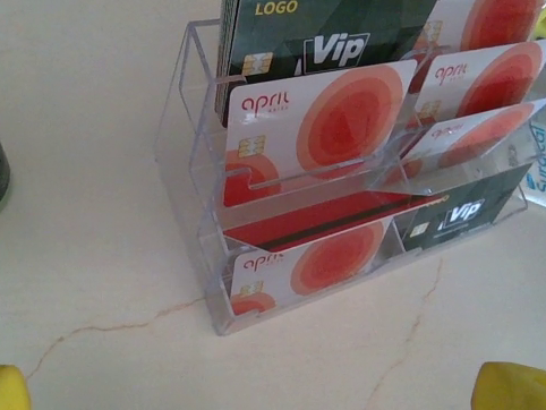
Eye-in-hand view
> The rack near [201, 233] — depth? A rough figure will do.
23 cm
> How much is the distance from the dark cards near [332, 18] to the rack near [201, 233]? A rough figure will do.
12 cm
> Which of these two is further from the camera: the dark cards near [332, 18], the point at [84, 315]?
The point at [84, 315]
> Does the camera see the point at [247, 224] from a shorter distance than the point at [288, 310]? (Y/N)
Y
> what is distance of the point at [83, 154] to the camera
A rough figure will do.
22 cm
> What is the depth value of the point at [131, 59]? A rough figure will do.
24 cm
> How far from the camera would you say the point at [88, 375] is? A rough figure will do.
19 cm
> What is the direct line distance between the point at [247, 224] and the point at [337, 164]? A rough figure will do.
5 cm
